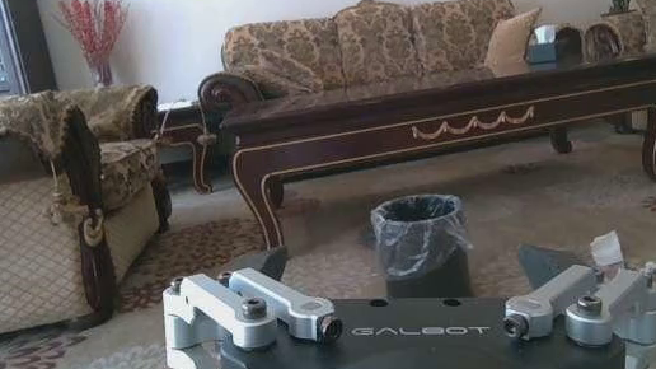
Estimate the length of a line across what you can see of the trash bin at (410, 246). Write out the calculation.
Physical span ~ 21.9 cm
Opposite edges: (376, 246), (471, 246)
Span in the image = 471 - 376 = 95 px
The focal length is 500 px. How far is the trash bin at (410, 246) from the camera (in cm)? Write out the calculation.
Distance from the camera = focal length * physical span / span in the image = 500 * 21.9 / 95 = 115.3 cm
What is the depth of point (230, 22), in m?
3.51
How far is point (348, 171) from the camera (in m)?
2.81
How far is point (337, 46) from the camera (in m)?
3.39
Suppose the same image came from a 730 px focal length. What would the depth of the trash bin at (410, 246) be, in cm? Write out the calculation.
Distance from the camera = focal length * physical span / span in the image = 730 * 21.9 / 95 = 168.3 cm
